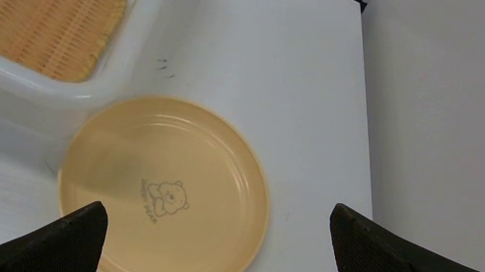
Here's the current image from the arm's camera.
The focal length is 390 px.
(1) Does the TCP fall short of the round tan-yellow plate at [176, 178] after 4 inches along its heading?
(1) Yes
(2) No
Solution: (1)
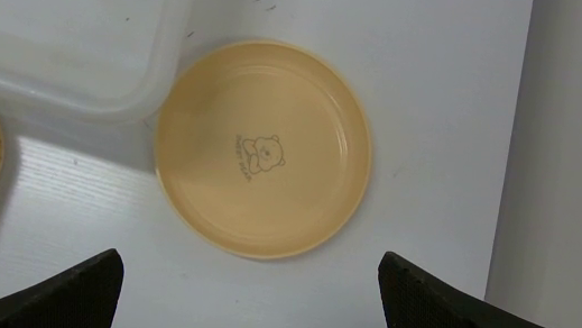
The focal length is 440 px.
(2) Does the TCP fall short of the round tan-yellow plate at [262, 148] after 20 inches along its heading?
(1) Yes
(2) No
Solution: (2)
